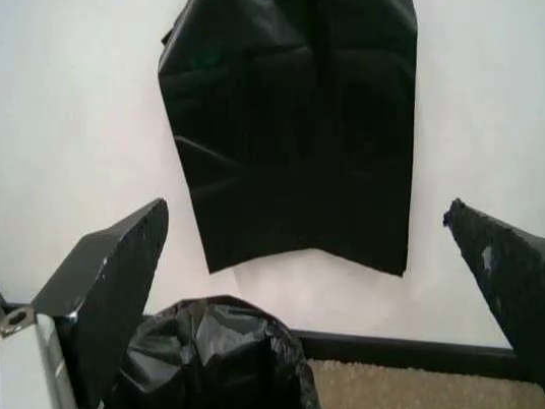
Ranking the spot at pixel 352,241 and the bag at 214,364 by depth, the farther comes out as the spot at pixel 352,241.
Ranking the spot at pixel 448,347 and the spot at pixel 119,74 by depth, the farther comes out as the spot at pixel 448,347.
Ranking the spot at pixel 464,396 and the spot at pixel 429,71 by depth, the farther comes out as the spot at pixel 464,396.
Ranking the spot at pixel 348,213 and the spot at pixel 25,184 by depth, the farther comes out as the spot at pixel 25,184.
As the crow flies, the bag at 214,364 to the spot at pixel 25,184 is 0.50 m.
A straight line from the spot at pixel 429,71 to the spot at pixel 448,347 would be 0.36 m long.
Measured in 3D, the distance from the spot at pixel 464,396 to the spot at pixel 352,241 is 0.30 m.
